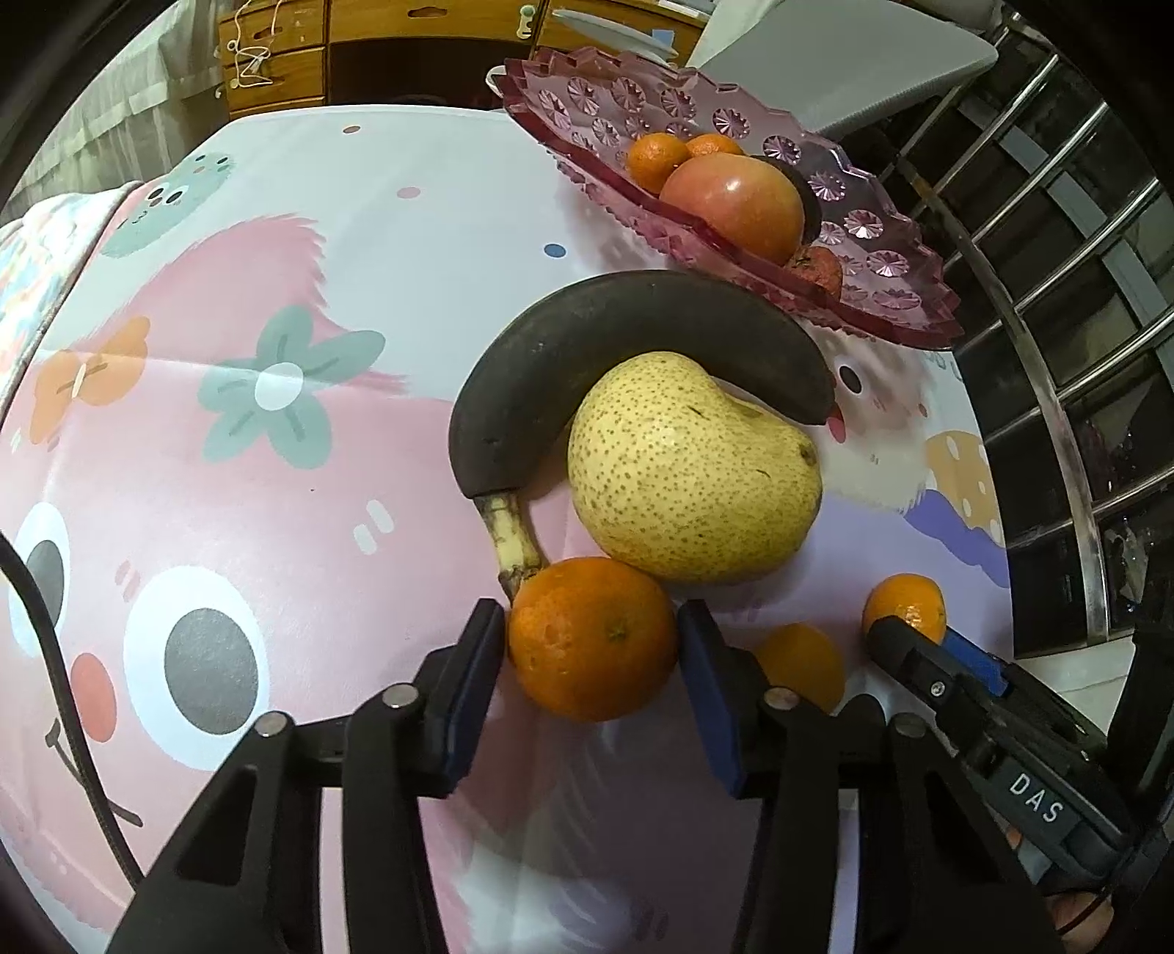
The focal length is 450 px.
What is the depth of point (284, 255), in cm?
15.5
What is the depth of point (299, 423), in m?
0.135
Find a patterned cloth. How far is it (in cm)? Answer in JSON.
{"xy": [294, 221], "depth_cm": 16.4}
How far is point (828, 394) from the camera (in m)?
0.139
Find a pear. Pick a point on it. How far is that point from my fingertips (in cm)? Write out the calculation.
Where the fingertips would meet: pixel (583, 616), depth ≈ 13.1 cm
Pear: pixel (690, 470), depth ≈ 9.9 cm
Forward = object depth - fingertip depth = 9.9 - 13.1 = -3.2 cm
Right of the fingertips ≈ 2.4 cm
Down from the fingertips ≈ -4.1 cm
Total distance = sqrt(forward^2 + right^2 + down^2) = sqrt((-3.2)^2 + 2.4^2 + (-4.1)^2) = 5.7 cm
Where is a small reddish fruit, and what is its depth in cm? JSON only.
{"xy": [819, 268], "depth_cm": 16.0}
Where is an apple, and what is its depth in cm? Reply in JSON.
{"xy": [734, 202], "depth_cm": 14.9}
